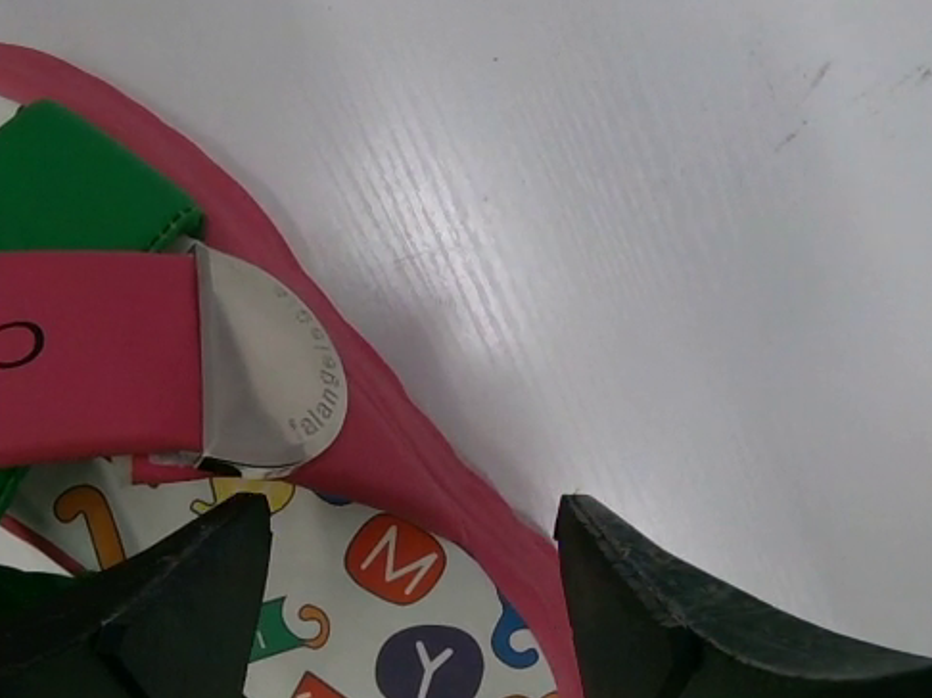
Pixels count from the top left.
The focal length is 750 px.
Q: Fingertips to the flip-flop, what's the distance?
A: Roughly 2.2 in.
Q: Side of the red strap with respect to the end effector: left or right?
A: Left.
